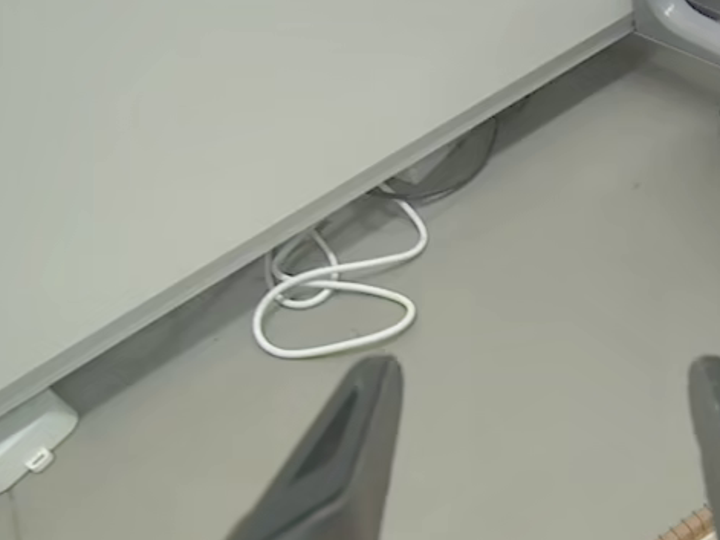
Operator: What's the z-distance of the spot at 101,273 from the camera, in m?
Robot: Approx. 0.653m
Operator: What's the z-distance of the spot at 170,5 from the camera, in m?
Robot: Approx. 0.573m
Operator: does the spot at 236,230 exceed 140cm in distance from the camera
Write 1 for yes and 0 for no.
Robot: 0
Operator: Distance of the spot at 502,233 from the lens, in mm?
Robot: Approx. 708mm
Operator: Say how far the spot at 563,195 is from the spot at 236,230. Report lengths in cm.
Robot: Approx. 30.0cm
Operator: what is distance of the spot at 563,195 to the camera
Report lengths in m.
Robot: Approx. 0.715m
